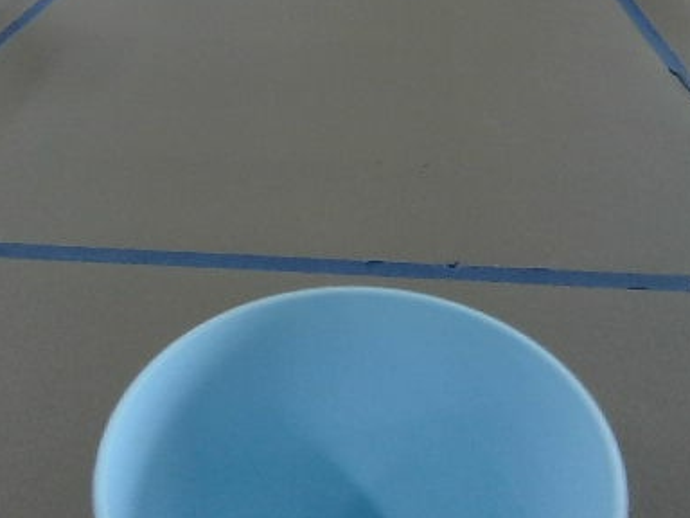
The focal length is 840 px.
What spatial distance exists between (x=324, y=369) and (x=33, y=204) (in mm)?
233

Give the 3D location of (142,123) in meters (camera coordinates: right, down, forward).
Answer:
(-0.102, -0.068, 0.415)

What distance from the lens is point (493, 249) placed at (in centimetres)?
32.7

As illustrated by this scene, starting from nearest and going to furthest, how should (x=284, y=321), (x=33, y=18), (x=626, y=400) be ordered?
(x=284, y=321) → (x=626, y=400) → (x=33, y=18)

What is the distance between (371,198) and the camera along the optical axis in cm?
35.8

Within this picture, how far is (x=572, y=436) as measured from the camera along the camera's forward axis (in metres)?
0.137

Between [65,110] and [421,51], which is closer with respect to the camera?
[65,110]

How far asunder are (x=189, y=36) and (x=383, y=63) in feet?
0.415

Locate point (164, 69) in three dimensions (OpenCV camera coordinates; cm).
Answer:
(-10.3, -10.8, 47.2)

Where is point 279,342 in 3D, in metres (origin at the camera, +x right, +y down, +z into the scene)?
(-0.012, 0.016, 0.155)

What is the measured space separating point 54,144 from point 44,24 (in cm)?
17.8

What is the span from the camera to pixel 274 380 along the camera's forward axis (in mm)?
158

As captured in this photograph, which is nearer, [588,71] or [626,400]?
[626,400]

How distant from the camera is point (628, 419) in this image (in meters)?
0.254

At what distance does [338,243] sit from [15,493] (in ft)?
0.499

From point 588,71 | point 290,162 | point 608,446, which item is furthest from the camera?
point 588,71

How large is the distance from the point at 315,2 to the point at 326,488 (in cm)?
46.3

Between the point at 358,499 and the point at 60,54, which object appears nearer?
the point at 358,499

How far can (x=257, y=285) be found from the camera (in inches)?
12.04

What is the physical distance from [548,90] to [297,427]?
33.8cm

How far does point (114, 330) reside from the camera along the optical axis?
0.929ft

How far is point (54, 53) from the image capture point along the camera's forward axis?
491 mm

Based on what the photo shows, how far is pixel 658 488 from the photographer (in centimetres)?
23.3
